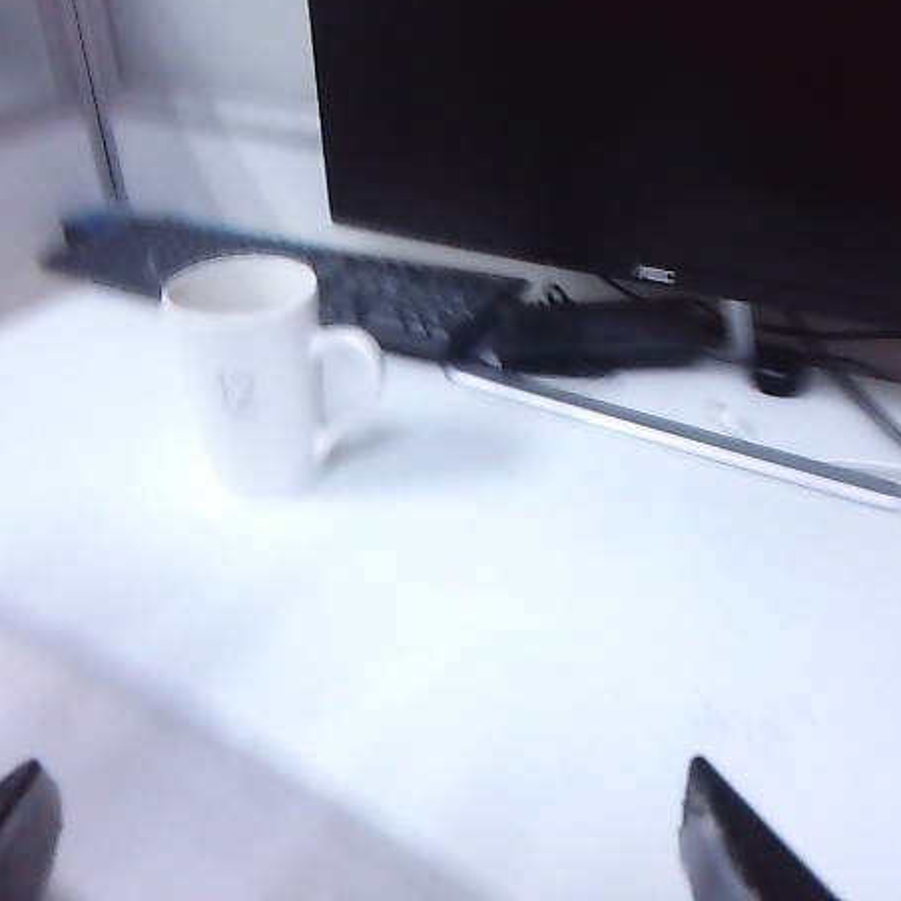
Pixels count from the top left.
How far forward is the cup, measured from the fingertips along where the gripper points, in millimetres? No need to be exact. Write numbers in words.
three hundred sixty-four millimetres
Relative to my fingertips, how far to the side is the cup, in millimetres? No need to be exact. Write numbers in words.
left: one hundred seventeen millimetres
